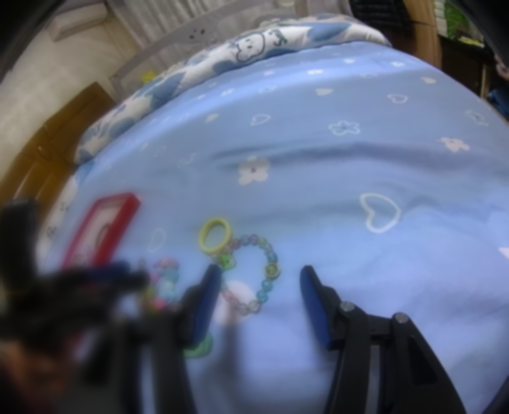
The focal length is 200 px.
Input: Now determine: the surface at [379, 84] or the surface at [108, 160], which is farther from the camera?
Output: surface at [108, 160]
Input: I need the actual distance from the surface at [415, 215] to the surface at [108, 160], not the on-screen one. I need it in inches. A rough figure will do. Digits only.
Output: 39
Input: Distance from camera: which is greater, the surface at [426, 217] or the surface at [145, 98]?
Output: surface at [145, 98]
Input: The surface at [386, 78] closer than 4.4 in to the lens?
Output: No
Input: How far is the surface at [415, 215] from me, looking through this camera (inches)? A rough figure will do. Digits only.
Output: 5
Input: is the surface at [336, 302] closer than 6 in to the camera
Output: Yes
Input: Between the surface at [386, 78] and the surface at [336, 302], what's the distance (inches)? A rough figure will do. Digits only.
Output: 17
